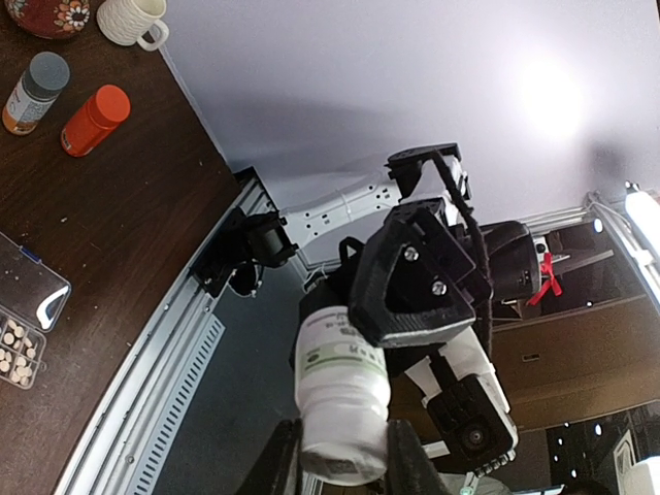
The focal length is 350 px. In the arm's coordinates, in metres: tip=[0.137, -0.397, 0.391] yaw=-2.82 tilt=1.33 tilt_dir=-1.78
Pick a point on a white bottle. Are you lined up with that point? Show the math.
White bottle: pixel (342, 384)
Spot straight below the gripper: (18, 392)
Error right in the picture ≈ -0.010 m, after correcting for the viewing angle (in raw pixels, the point is right of the landing spot)
Error up in the picture ≈ 0.015 m
Picture right, in the arm's axes = (cos(yaw), sin(yaw)) = (cos(-2.82), sin(-2.82)) = (-0.949, -0.316)
Picture up, in the arm's axes = (-sin(yaw), cos(yaw)) = (0.316, -0.949)
Move = error right * picture right + error up * picture up = -0.010 * (-0.949, -0.316) + 0.015 * (0.316, -0.949) = (0.014, -0.011) m
Goal = tip + move = (0.137, -0.397) + (0.014, -0.011) = (0.151, -0.408) m
Length of the move = sqrt(0.014^2 + (-0.011)^2) = 0.018 m
Lined up (within 0.02 m)? 0.018 < 0.02, so yes
